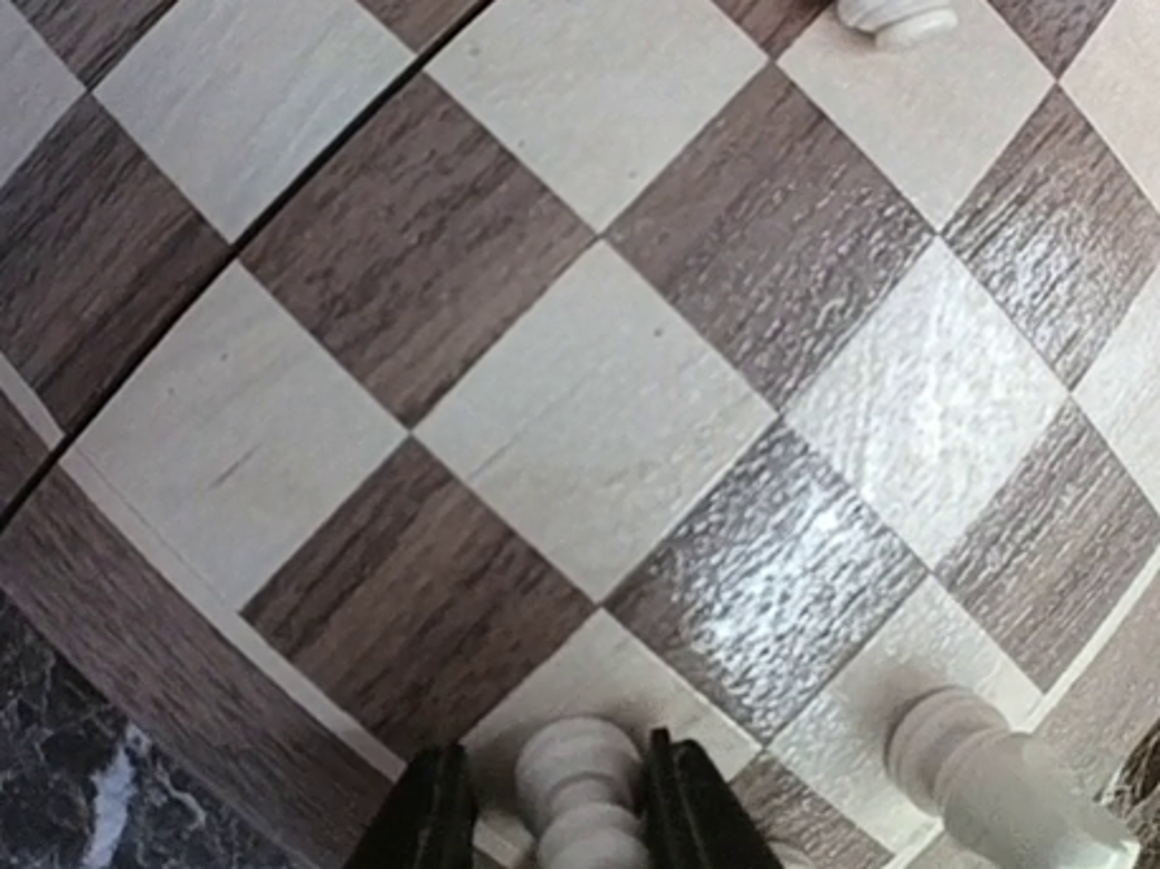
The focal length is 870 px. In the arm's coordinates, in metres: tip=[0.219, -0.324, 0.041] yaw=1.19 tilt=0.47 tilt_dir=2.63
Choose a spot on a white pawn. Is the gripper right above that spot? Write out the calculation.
White pawn: at (578, 791)
Where the gripper would land: (558, 781)
Offset right in the picture ~ 0.001 m
Offset up in the picture ~ 0.002 m
Picture right, in the arm's axes = (cos(yaw), sin(yaw)) = (cos(1.19), sin(1.19)) = (0.372, 0.928)
Picture up, in the arm's axes = (-sin(yaw), cos(yaw)) = (-0.928, 0.372)
Move = offset right * picture right + offset up * picture up = 0.001 * (0.372, 0.928) + 0.002 * (-0.928, 0.372) = (-0.001, 0.002) m
Target = tip + move = (0.219, -0.324) + (-0.001, 0.002) = (0.218, -0.322) m
Length of the move = sqrt((-0.001)**2 + 0.002**2) = 0.002 m
Lined up (within 0.02 m)? 0.002 < 0.02, so yes
